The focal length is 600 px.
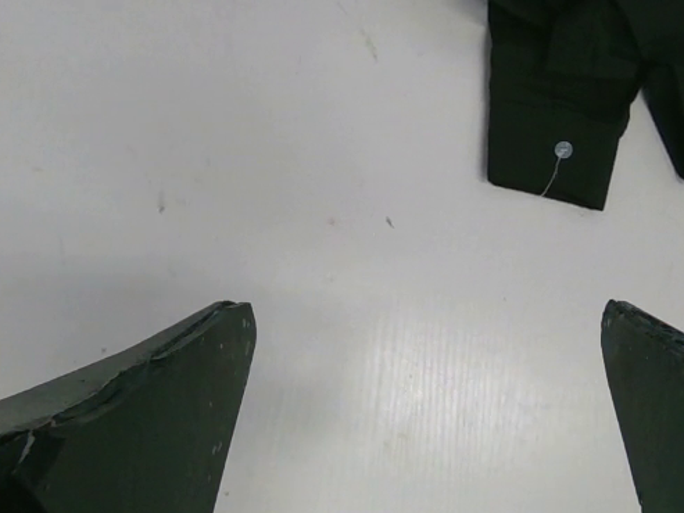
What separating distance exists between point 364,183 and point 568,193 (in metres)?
0.136

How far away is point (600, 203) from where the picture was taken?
1.267ft

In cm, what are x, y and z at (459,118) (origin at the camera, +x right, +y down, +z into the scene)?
(7.8, -9.1, 38.9)

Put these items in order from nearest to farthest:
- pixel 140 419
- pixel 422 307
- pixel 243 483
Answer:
1. pixel 140 419
2. pixel 243 483
3. pixel 422 307

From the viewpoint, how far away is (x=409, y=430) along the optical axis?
36.2 cm

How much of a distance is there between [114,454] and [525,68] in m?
0.365

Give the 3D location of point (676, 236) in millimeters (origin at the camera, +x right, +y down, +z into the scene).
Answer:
(237, -14, 398)

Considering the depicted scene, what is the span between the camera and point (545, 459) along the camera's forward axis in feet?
1.209

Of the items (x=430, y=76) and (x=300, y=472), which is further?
(x=430, y=76)

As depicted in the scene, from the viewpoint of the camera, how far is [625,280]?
0.389 m

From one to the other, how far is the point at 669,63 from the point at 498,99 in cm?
12.3

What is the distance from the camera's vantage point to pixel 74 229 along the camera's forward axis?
1.166 feet

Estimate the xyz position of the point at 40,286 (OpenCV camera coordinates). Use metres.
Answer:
(-0.160, 0.016, 0.350)

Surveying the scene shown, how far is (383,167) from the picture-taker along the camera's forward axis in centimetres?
37.9

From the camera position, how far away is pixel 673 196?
401 millimetres

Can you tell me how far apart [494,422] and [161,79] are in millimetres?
289

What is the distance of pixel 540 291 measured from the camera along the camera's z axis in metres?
0.381

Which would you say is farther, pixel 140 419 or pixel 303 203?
pixel 303 203

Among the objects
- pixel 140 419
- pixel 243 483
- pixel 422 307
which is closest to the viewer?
pixel 140 419

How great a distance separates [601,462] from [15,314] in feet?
1.165

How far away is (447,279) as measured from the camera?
0.375 metres

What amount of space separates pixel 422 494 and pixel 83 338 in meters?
0.210

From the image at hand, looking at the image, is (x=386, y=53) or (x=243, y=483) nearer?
(x=243, y=483)
